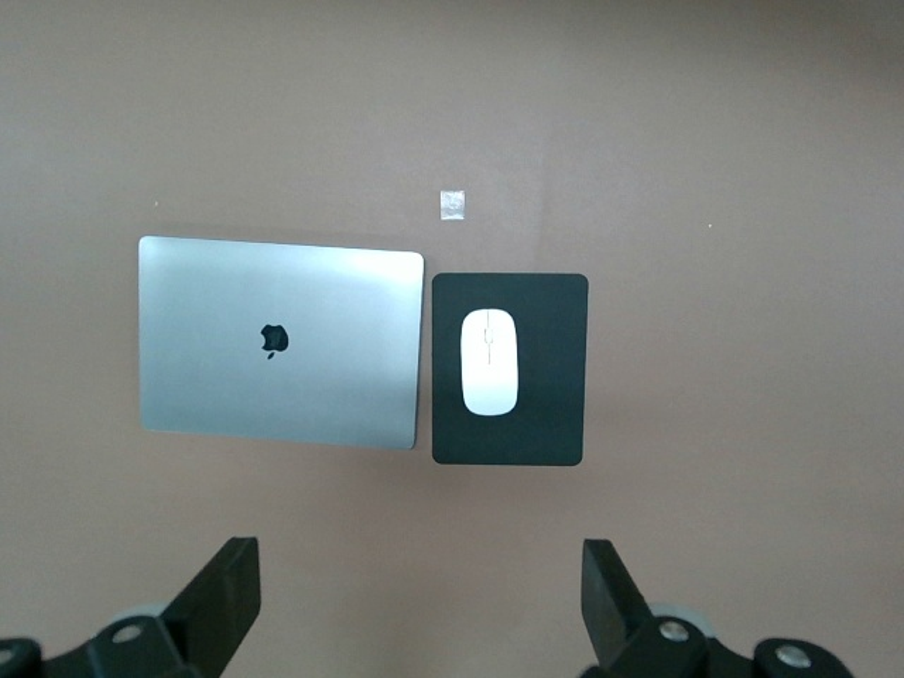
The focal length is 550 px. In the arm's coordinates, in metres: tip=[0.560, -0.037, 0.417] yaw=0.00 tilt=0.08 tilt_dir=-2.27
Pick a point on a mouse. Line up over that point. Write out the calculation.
Mouse: pixel (488, 328)
Where the gripper would land: (467, 344)
Error right in the image ≈ 0.021 m
Error up in the image ≈ 0.017 m
Image right, in the arm's axes = (cos(yaw), sin(yaw)) = (cos(0.00), sin(0.00)) = (1.000, 0.000)
Image up, in the arm's axes = (-sin(yaw), cos(yaw)) = (0.000, 1.000)
Move = error right · image right + error up · image up = 0.021 · (1.000, 0.000) + 0.017 · (0.000, 1.000) = (0.021, 0.017) m
Goal = tip + move = (0.560, -0.037) + (0.021, 0.017) = (0.581, -0.020) m
Length of the move = √(0.021² + 0.017²) = 0.027 m
Already lined up (within 0.02 m)? 0.027 ≥ 0.02, so no
